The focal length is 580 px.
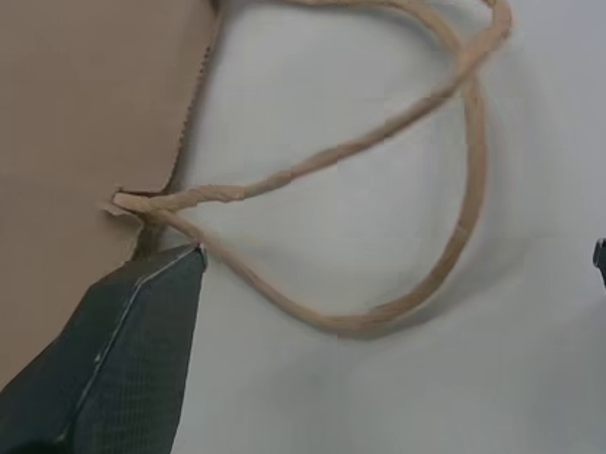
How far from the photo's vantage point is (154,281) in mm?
79

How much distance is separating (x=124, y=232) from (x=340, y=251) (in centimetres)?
5.0

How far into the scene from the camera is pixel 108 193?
0.137m

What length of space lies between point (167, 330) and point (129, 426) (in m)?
0.017

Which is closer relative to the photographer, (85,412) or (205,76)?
(85,412)

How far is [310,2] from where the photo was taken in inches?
5.38

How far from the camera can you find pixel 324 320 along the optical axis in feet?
0.396

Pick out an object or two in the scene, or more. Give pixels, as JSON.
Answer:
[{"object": "handles", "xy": [367, 156]}]

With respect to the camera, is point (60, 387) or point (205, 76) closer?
point (60, 387)

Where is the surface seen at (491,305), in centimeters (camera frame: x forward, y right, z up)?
(11.1, 3.6, -1.5)

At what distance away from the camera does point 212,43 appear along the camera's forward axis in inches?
5.65

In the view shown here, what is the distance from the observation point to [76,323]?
6.9 centimetres

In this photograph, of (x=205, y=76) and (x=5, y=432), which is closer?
(x=5, y=432)

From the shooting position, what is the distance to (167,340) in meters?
0.083

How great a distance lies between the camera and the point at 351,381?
117mm

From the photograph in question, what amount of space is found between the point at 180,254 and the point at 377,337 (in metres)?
0.046

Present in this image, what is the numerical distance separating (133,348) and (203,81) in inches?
3.51

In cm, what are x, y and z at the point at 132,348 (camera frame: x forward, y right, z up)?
(7.0, -2.0, -1.5)
